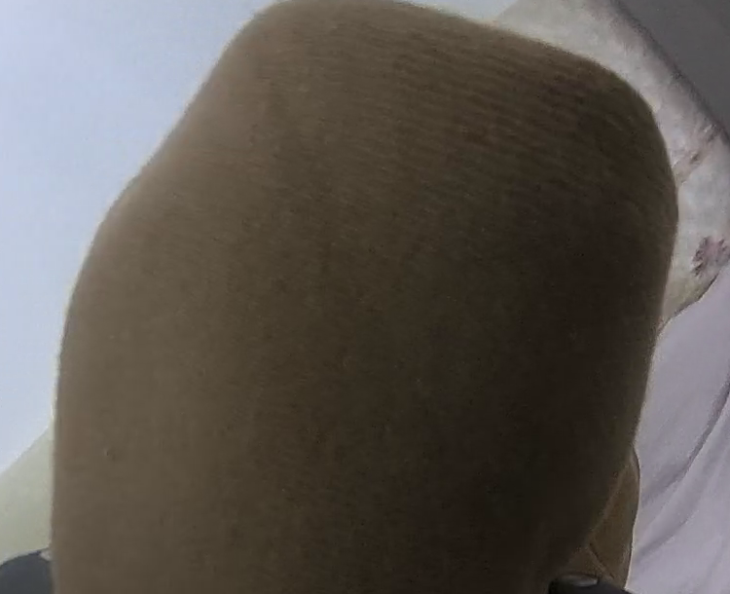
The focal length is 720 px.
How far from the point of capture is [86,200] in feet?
3.712

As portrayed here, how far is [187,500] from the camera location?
0.064 meters

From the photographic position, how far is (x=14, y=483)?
1056 millimetres

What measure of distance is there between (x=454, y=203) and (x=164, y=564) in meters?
0.043

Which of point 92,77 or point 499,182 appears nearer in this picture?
point 499,182

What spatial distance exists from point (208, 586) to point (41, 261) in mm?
1177

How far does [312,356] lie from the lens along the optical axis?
62mm

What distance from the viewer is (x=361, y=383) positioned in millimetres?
63

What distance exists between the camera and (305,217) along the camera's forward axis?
0.204 ft

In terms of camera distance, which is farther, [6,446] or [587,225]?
[6,446]

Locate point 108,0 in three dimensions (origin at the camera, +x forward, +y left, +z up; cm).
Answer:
(114.0, 42.6, 53.3)

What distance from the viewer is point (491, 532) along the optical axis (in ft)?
0.218

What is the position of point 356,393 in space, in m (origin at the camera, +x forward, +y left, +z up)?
(0.063, 0.001, -0.008)

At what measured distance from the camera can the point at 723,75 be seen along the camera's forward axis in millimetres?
1167

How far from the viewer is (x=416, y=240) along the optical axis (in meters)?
0.062

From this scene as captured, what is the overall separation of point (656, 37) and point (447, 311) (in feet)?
4.286

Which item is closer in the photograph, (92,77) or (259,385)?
(259,385)

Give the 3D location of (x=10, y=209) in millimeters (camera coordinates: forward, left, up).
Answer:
(1109, 589, 159)

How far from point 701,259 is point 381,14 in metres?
0.842

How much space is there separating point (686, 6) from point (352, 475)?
54.68 inches
